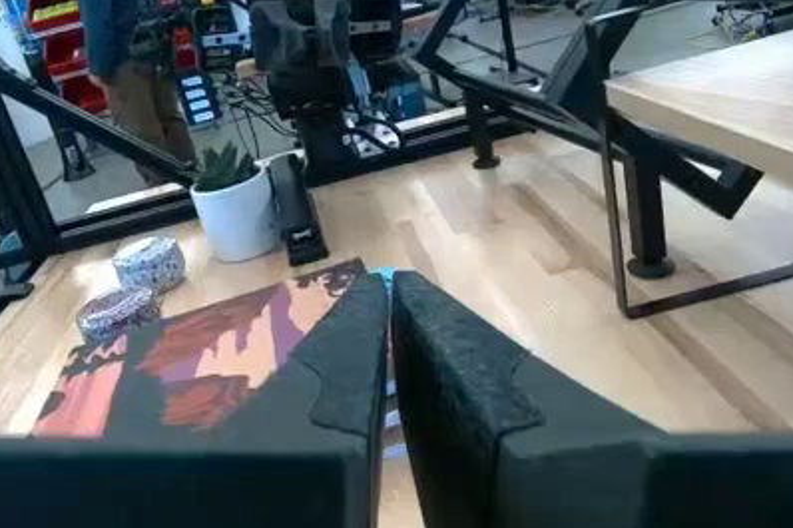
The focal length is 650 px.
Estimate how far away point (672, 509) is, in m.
0.035
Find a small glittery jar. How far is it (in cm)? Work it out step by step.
Pixel: (120, 311)
Endpoints: (79, 328), (156, 295)
Span in the image = sqrt((156 - 79)^2 + (328 - 295)^2) = 84 px
True span ≈ 6.0 cm
Depth = focal length * true span / span in the image = 650 * 6.0 / 84 = 46.4 cm
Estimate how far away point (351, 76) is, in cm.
74.9
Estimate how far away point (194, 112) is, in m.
2.253
